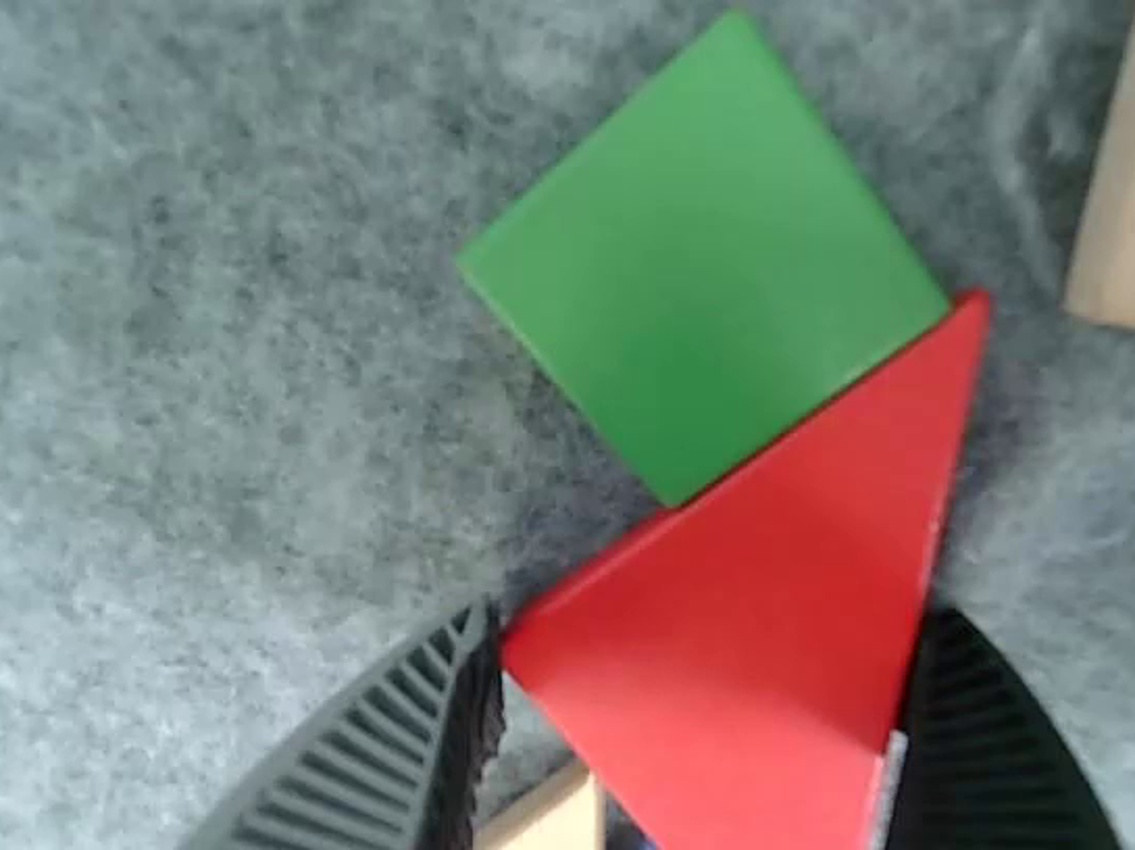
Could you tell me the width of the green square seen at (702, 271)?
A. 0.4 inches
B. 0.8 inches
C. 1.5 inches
C

